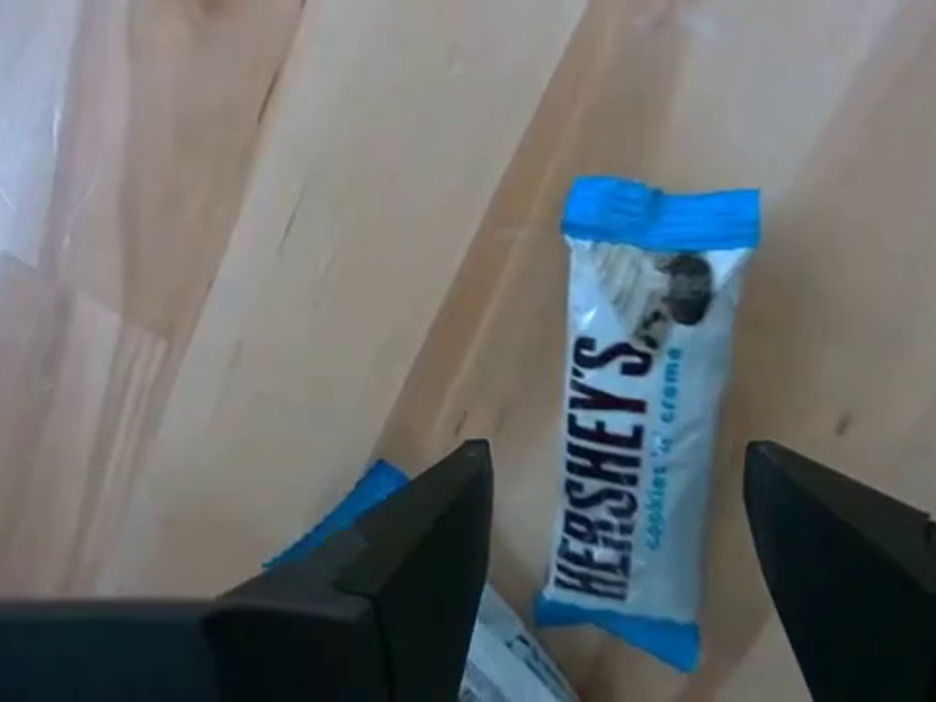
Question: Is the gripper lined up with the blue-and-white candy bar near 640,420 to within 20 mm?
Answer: yes

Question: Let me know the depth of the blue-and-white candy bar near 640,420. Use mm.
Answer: 108 mm

